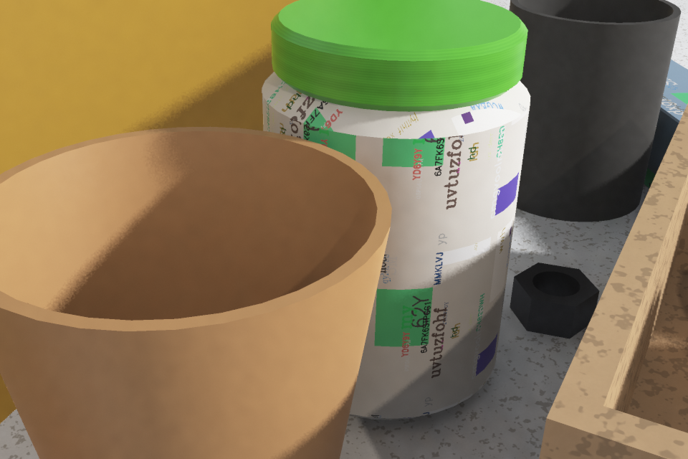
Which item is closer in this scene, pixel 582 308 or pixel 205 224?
pixel 205 224

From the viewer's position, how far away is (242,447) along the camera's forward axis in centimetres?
14.9

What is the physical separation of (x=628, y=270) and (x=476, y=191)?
0.147 feet

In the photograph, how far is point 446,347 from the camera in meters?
0.224

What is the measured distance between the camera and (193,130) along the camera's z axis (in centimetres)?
20.0

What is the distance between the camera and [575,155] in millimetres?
340

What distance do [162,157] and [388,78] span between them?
60 millimetres

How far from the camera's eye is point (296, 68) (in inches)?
7.79

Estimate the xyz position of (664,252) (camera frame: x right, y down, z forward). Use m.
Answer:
(0.083, 0.006, 0.206)

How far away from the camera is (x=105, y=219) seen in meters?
0.199

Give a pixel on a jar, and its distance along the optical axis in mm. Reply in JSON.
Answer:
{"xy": [433, 166], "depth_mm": 194}

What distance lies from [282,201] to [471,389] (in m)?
0.085

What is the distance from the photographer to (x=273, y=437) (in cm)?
15.1

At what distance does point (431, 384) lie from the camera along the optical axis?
9.00 inches

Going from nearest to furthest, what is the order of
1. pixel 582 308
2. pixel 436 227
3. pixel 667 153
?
pixel 436 227, pixel 667 153, pixel 582 308

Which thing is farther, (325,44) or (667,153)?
(667,153)

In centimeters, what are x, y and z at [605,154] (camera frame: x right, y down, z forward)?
(11.1, -3.2, 33.9)

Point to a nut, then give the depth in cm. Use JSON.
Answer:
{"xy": [552, 308], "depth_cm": 27.4}

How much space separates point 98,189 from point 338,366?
8.0 centimetres
